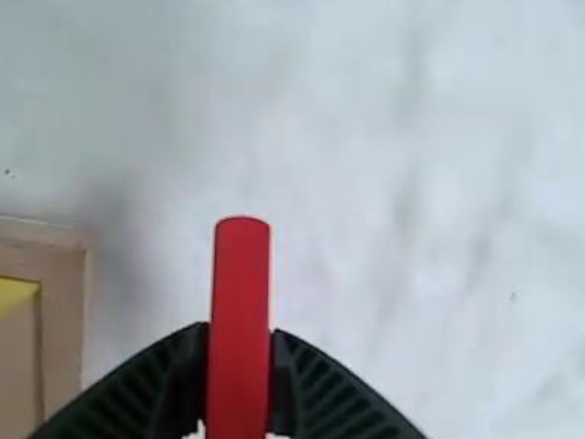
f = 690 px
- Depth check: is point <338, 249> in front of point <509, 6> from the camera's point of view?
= no
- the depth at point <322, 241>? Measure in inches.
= 6.2
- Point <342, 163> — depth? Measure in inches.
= 5.8
